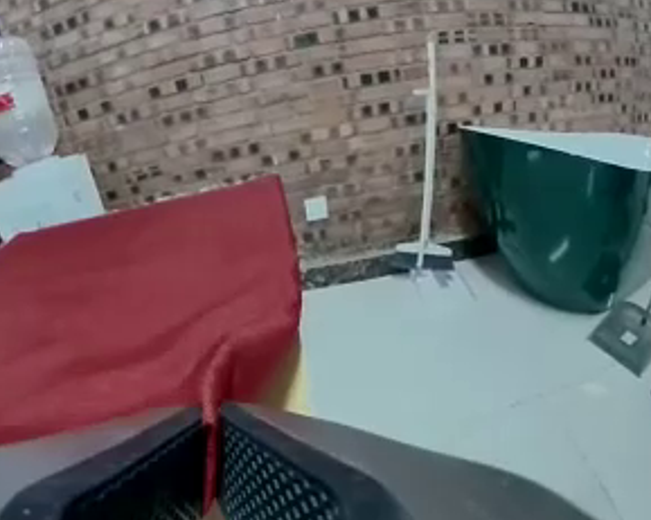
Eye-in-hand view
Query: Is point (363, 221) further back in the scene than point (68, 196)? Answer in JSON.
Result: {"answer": true}
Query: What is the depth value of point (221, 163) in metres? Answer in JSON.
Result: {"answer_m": 1.26}
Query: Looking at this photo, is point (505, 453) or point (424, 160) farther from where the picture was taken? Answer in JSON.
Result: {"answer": "point (424, 160)"}
